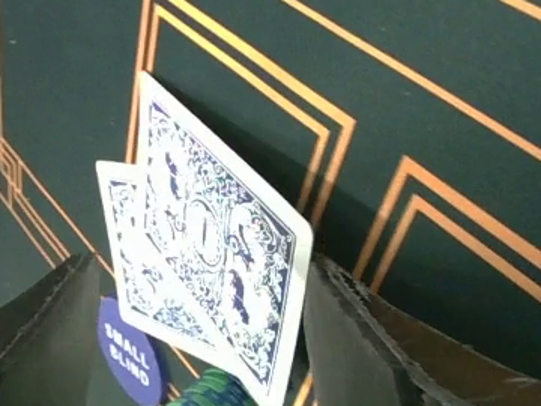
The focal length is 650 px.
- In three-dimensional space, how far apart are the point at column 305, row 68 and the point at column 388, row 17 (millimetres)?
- Approximately 25 millimeters.
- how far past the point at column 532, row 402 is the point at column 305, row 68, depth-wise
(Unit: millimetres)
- Approximately 75 millimeters.
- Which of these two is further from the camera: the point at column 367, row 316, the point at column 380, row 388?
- The point at column 367, row 316.
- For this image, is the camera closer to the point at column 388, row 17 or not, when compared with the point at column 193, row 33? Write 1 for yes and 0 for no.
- 1
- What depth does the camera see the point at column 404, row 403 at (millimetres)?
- Approximately 72 millimeters.
